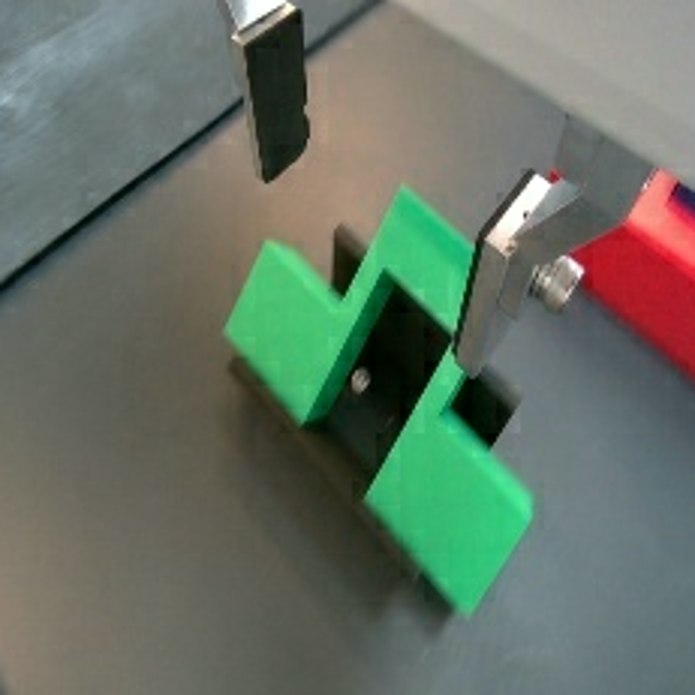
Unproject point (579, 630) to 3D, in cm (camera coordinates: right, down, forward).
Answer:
(11.7, 10.7, 23.7)

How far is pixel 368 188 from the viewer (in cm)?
34.5

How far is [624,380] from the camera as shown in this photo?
0.296 m

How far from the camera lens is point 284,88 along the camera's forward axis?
159 mm

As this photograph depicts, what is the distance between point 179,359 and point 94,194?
0.364 ft

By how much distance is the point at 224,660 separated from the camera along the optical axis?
0.221 meters

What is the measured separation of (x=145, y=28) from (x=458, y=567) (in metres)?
0.328

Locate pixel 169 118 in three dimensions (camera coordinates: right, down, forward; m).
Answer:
(-0.128, -0.124, 0.335)

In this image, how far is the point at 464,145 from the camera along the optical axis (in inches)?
14.60

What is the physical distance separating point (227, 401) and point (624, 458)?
0.234m

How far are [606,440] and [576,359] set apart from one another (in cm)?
4.2

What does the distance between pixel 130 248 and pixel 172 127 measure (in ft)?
0.253

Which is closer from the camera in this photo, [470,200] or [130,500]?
[130,500]

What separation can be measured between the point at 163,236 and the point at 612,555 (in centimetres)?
30.7

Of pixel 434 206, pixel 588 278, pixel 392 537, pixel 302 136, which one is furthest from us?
pixel 434 206

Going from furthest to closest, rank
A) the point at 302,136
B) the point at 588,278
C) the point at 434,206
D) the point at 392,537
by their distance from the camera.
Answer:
1. the point at 434,206
2. the point at 588,278
3. the point at 392,537
4. the point at 302,136

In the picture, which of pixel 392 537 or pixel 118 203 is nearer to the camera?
pixel 392 537

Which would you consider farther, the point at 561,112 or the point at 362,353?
the point at 561,112

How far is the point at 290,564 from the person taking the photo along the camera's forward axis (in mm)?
240

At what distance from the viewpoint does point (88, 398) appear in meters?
0.266

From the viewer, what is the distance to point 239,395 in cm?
27.4

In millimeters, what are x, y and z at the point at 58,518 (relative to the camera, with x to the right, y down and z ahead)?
(-149, 66, 240)

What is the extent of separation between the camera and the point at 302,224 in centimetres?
32.7
